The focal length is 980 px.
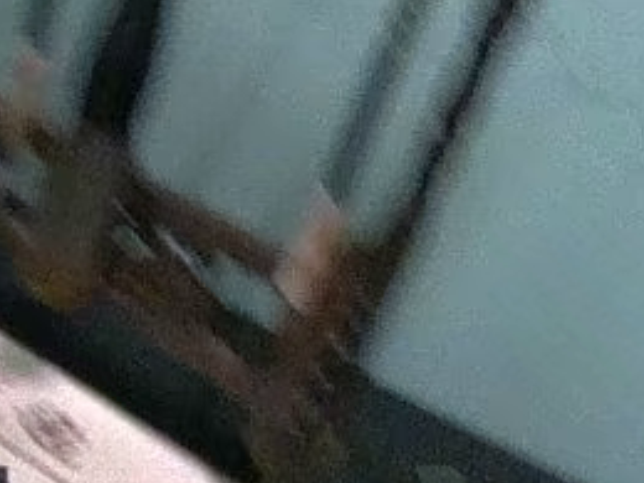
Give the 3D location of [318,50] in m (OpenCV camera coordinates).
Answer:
(-0.002, -0.085, 0.438)

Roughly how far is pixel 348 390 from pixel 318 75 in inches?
6.86

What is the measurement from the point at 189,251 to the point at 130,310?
0.102 feet

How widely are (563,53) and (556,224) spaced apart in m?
0.073

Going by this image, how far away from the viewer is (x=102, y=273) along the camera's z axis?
1.144 ft

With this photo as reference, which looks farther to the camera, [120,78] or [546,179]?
[546,179]

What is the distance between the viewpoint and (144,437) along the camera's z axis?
1.242 feet

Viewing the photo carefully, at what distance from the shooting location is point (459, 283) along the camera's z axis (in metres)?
0.453

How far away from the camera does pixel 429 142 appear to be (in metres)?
0.294

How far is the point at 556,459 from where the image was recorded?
1.532 ft

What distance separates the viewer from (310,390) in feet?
1.026

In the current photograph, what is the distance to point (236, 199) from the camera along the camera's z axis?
47.3 cm

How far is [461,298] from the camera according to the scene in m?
0.455

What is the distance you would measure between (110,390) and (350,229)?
0.135 metres

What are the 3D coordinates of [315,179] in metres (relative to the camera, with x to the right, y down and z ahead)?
(-0.004, -0.029, 0.458)

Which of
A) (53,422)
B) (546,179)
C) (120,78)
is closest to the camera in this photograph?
(120,78)

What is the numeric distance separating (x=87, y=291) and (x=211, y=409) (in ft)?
0.283

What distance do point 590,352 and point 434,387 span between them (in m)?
0.071

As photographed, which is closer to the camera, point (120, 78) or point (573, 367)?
point (120, 78)

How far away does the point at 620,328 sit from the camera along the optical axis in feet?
1.442

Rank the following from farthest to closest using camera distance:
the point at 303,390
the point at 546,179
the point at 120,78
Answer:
the point at 546,179, the point at 303,390, the point at 120,78

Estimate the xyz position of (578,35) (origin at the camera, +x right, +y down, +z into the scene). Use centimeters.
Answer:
(10.1, -8.3, 40.5)
